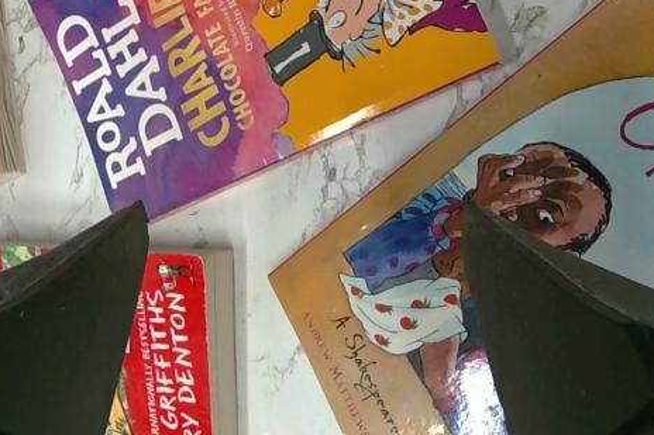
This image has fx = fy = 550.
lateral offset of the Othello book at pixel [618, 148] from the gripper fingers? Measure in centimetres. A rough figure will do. 10 centimetres right
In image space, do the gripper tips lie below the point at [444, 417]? no
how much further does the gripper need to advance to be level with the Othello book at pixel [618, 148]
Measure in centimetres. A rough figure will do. 3 centimetres
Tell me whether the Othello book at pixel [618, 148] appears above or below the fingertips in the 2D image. above
